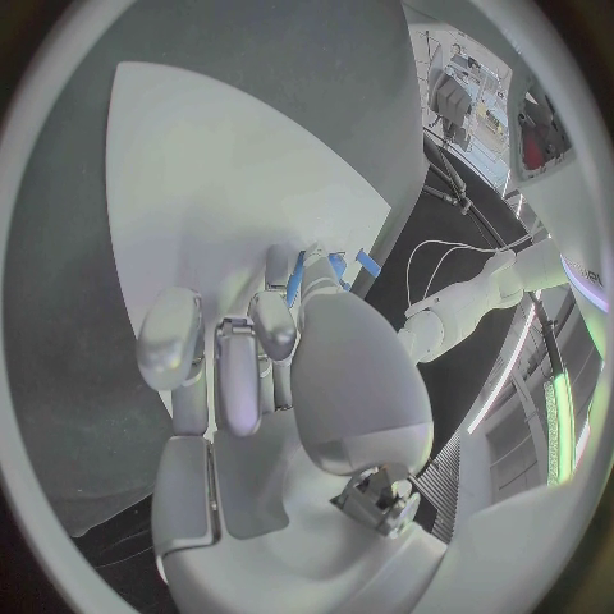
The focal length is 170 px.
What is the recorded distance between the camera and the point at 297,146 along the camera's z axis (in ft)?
0.28

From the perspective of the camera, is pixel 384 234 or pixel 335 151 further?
pixel 384 234

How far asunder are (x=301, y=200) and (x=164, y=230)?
0.293 ft

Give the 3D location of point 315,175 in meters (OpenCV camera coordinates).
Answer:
(0.010, -0.076, 0.111)

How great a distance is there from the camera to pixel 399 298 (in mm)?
739

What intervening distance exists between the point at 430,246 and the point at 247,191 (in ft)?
2.66

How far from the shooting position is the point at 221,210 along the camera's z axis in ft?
0.25

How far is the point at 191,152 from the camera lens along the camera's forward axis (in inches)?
2.00

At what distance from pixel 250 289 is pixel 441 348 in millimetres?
395

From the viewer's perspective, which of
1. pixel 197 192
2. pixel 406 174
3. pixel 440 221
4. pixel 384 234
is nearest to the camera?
pixel 197 192

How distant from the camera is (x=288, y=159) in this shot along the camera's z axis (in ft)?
0.29

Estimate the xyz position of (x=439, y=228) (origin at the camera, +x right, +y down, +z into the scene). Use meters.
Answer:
(0.591, -0.270, 0.570)

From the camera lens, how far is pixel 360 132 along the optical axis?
0.12m

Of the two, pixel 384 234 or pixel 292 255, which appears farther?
pixel 384 234

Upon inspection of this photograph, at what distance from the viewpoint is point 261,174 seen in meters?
0.08

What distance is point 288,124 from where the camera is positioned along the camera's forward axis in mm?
74

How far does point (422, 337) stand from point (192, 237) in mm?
398

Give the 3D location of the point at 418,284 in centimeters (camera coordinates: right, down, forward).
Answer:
(53.0, -8.1, 67.0)

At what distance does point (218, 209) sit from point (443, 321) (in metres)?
0.42

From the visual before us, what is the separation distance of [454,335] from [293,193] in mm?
400

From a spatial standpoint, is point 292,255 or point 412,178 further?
point 412,178

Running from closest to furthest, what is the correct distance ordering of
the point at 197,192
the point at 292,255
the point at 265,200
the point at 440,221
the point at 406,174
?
the point at 197,192, the point at 265,200, the point at 292,255, the point at 406,174, the point at 440,221

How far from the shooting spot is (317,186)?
0.392ft
